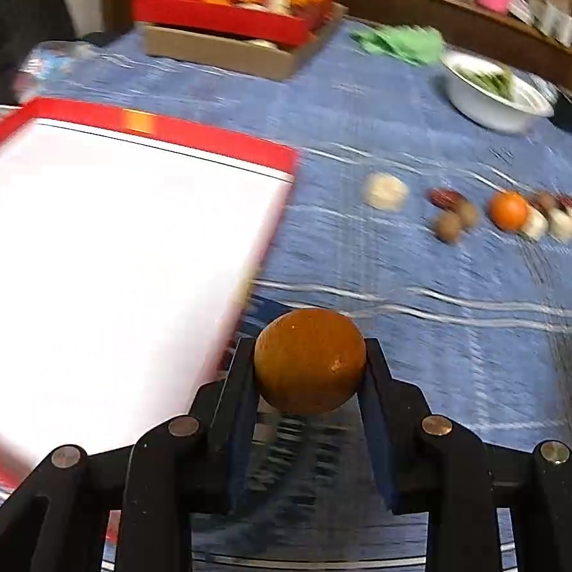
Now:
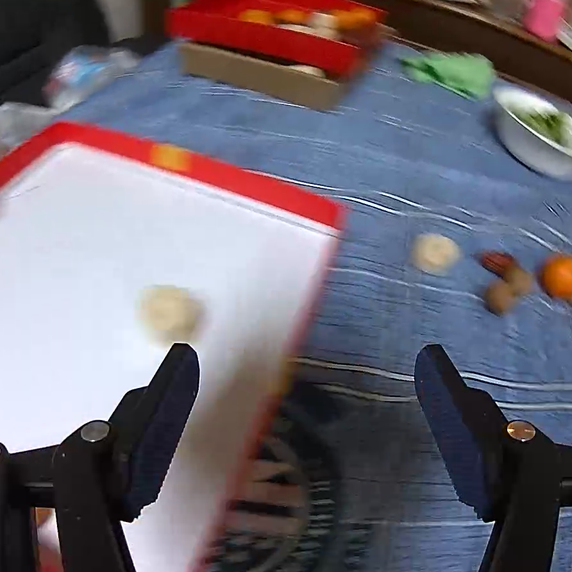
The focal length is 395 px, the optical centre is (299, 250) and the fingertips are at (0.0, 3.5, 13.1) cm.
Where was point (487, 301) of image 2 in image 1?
[437, 232]
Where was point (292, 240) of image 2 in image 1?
[250, 184]
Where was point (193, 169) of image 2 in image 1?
[160, 131]
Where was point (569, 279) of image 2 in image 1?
[516, 212]
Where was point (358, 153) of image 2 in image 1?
[313, 114]
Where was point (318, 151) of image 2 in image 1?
[275, 113]
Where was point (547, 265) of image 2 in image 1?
[495, 200]
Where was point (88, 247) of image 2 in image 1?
[64, 202]
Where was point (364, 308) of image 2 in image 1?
[320, 239]
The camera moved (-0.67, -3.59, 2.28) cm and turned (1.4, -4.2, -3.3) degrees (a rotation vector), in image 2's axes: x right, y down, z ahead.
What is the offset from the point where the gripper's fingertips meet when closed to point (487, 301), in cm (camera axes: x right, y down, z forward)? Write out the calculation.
Same point in image 1: (437, 232)
Lens distortion: too large to triangulate
Estimated depth ≈ 24.7 cm
Right of the camera ≈ 12.9 cm
Down from the camera ≈ 3.5 cm
Offset = (right, down, depth) - fingertips = (12.9, 3.5, 24.7) - (0.0, 3.5, 13.1) = (12.9, 0.0, 11.6) cm
If I closed now, would that point be between the fingertips? no
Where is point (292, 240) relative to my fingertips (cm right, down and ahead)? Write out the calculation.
Same point in image 1: (250, 184)
Lens distortion: small
Corrected for the turn = (250, 184) rotated by (-1.4, 4.2, 3.3) degrees = (283, 192)
Disparity in y = 192 - 240 = -48 px
Pixels from centre = 192 - 250 = -58 px
Depth = (focal length * move down - pixels from centre * move ahead) / disparity = (395 * (-3.59) - (-58) * 2.28) / (-48) = (-1418.05 - (-132.24)) / (-48) = -1285.81 / (-48) = 26.8 cm
Right of the camera = (x - centre x) * depth / focal length = (292 - 299) * 26.8 / 395 = -0.5 cm
Down from the camera = (y - centre y) * depth / focal length = (240 - 250) * 26.8 / 395 = -0.7 cm
Offset = (right, down, depth) - fingertips = (-0.5, -0.7, 26.8) - (0.0, 3.5, 13.1) = (-0.5, -4.2, 13.7) cm
If I closed now, would that point be between the fingertips? no
